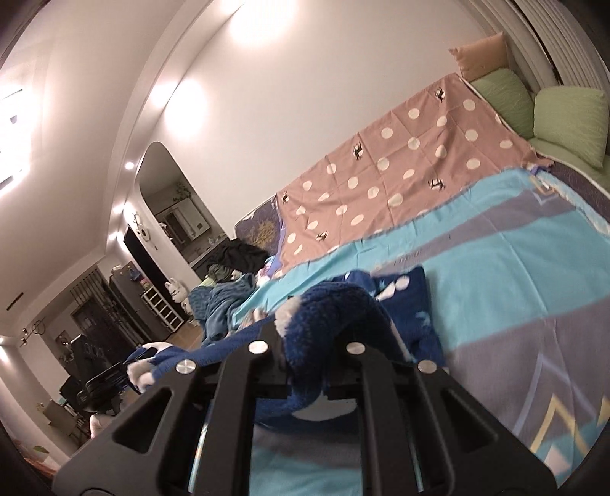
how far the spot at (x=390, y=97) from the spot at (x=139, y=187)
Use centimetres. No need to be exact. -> 343 centimetres
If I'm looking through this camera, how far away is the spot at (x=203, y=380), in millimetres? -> 67 millimetres
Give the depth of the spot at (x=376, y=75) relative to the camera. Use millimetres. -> 1078 millimetres
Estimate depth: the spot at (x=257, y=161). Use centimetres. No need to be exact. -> 169 centimetres
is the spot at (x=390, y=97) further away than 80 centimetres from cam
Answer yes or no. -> yes
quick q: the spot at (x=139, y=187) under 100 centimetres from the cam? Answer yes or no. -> no
